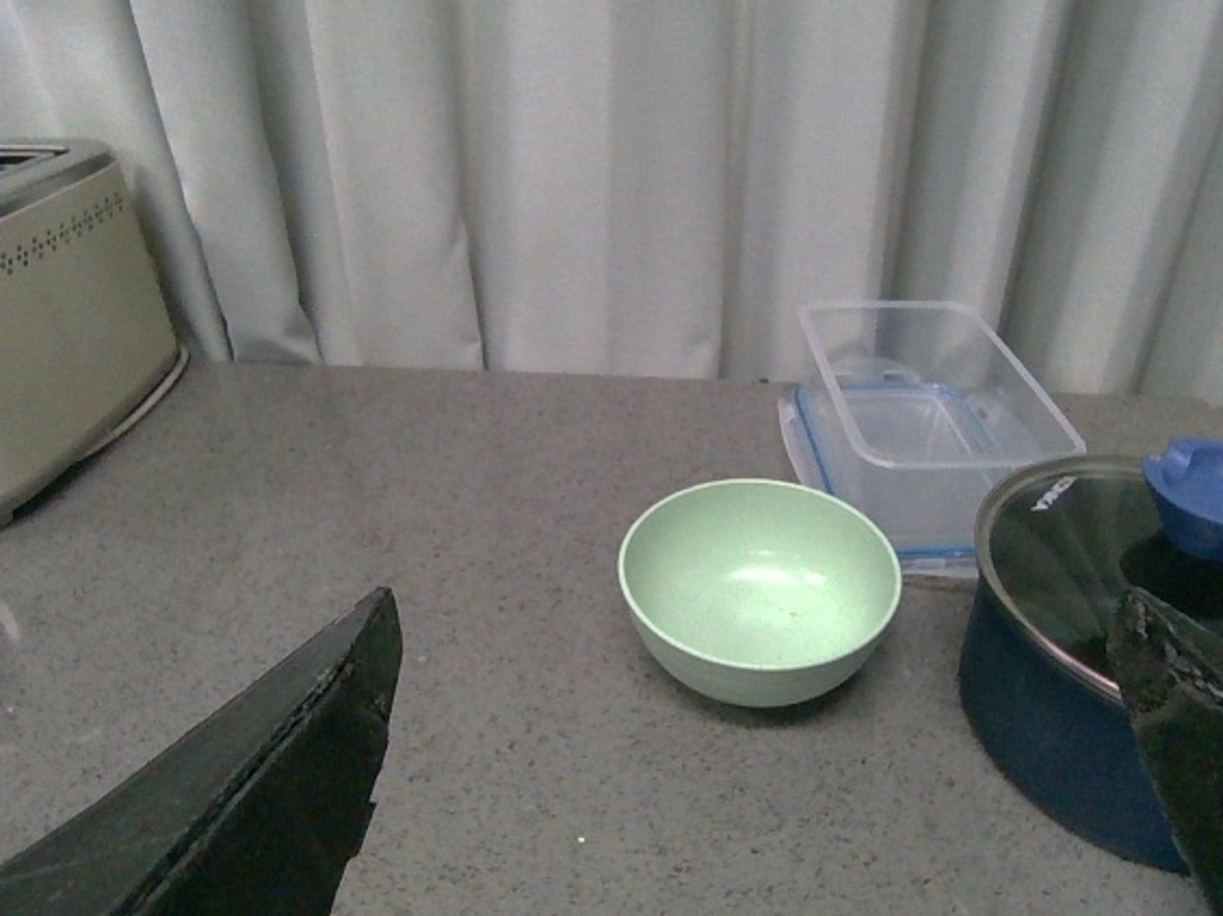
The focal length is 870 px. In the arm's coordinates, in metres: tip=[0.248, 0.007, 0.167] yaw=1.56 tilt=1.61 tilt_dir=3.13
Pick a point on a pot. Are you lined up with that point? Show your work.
Pot: pixel (1046, 720)
Spot straight below the gripper: below the picture
Offset right in the picture ≈ 0.139 m
Offset up in the picture ≈ 0.169 m
Picture right, in the arm's axes = (cos(yaw), sin(yaw)) = (cos(1.56), sin(1.56)) = (0.011, 1.000)
Picture up, in the arm's axes = (-sin(yaw), cos(yaw)) = (-1.000, 0.011)
Move = offset right * picture right + offset up * picture up = 0.139 * (0.011, 1.000) + 0.169 * (-1.000, 0.011) = (-0.167, 0.141) m
New position = tip + move = (0.248, 0.007) + (-0.167, 0.141) = (0.081, 0.148) m
Distance to move = sqrt((-0.167)^2 + 0.141^2) = 0.219 m
Lined up (within 0.02 m)? 0.219 >= 0.02, so no
